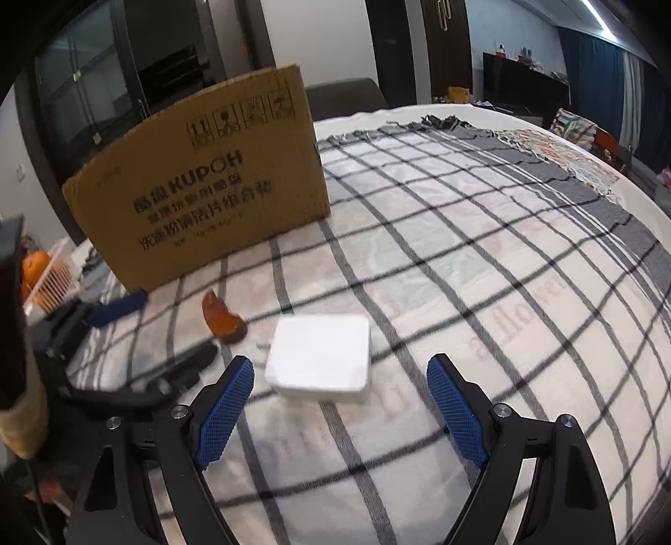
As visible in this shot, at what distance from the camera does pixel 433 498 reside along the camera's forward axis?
0.291 feet

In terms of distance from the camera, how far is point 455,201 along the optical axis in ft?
0.786

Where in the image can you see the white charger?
(321, 359)

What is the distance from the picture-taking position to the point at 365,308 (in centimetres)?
17.1

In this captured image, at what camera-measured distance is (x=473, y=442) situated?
6.4 cm

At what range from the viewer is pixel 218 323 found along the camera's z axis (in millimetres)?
169

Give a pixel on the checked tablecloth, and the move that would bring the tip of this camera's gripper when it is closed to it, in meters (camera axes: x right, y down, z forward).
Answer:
(482,273), offset (0.107, -0.048, 0.045)

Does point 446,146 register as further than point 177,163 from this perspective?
Yes

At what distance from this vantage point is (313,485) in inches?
4.04

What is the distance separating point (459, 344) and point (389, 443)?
7.1 cm

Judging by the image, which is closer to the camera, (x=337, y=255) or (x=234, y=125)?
(x=234, y=125)

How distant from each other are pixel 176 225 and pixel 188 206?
21mm

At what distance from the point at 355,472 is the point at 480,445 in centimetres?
7.3

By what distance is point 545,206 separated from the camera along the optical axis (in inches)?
8.66

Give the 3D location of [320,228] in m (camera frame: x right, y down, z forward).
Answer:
(-0.018, -0.056, 0.238)

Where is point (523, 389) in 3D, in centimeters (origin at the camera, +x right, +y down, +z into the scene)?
(10.7, 5.8, 11.4)

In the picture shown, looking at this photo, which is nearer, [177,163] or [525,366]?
[525,366]

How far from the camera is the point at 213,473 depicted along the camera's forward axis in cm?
10.8

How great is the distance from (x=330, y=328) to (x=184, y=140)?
17.2 cm

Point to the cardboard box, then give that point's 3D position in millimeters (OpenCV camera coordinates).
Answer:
(201, 197), at (-114, -75, 182)
